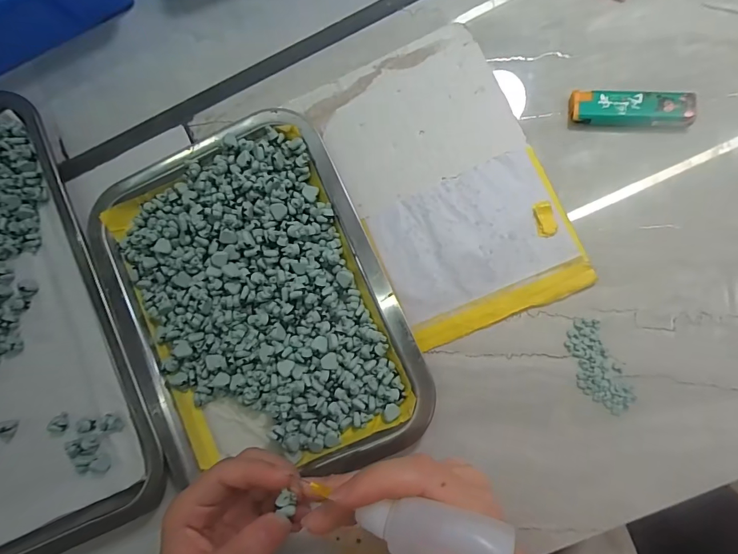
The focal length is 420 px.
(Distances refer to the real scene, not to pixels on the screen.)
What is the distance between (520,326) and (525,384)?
41 millimetres

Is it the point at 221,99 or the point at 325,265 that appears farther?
the point at 221,99

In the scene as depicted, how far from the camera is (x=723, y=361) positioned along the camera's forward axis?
28.0 cm

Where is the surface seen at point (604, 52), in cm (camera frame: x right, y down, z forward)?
(17.0, -16.2, 30.4)

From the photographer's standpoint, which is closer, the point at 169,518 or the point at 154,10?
the point at 169,518

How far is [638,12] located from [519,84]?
0.320 feet

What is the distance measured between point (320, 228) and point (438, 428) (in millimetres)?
163

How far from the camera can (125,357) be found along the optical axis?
31.6 cm

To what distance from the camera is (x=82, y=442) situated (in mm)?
319

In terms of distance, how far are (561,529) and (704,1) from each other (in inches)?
15.11

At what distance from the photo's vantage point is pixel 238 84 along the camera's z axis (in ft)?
1.107

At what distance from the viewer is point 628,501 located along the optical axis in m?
0.281

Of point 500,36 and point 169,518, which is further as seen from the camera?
point 500,36

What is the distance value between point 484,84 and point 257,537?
325 mm

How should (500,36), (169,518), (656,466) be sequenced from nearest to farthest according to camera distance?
(169,518) → (656,466) → (500,36)

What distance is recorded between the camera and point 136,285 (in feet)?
1.048

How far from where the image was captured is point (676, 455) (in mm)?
278

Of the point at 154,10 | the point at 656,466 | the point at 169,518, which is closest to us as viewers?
the point at 169,518

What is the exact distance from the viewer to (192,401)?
0.316m

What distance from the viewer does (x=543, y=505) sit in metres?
0.291

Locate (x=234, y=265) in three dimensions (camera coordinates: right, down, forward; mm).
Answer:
(-97, -8, 305)

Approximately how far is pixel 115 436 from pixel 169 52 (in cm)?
30.7

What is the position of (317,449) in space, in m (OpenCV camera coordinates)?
(-0.036, 0.122, 0.296)
